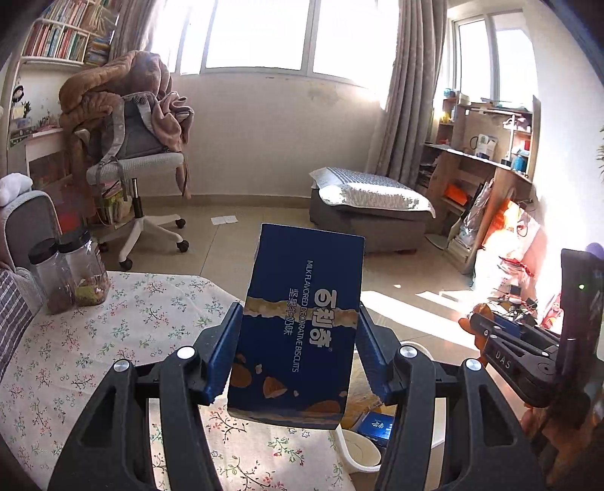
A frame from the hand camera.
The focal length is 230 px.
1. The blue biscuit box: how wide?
53 millimeters
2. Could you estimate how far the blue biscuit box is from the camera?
101 millimeters
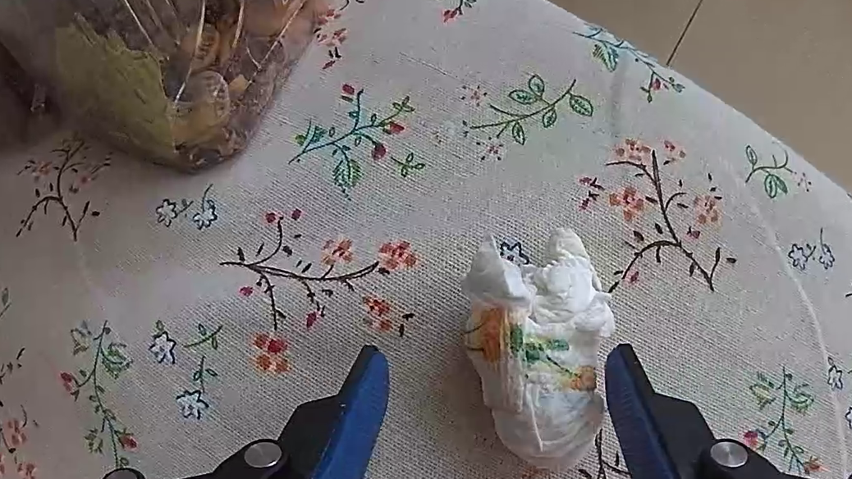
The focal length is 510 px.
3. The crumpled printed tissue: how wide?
32 millimeters
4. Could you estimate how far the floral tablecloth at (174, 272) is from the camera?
131 millimeters
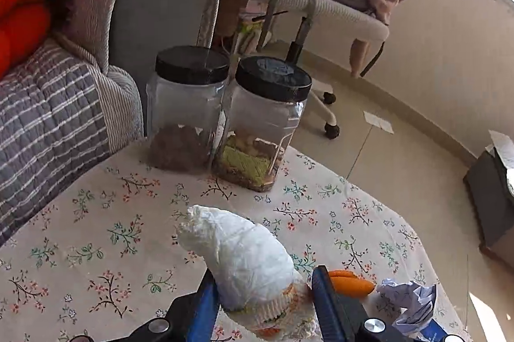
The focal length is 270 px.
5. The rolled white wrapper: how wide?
34 millimeters
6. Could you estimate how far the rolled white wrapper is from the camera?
106 millimeters
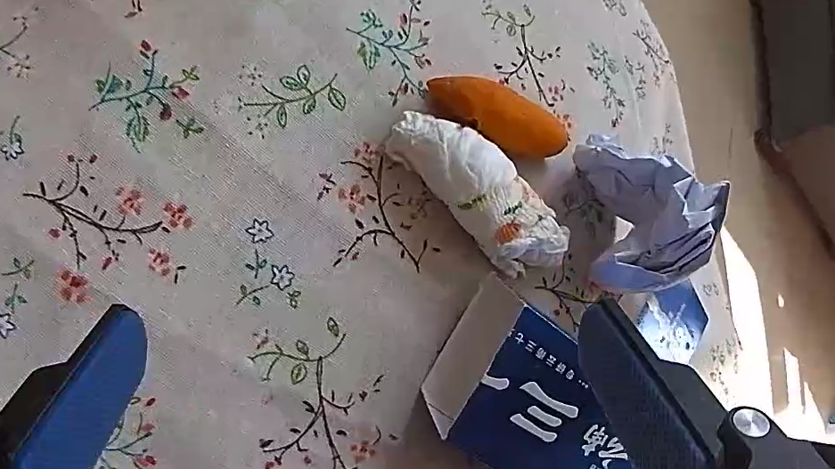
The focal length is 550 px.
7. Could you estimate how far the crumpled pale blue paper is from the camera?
220 millimeters
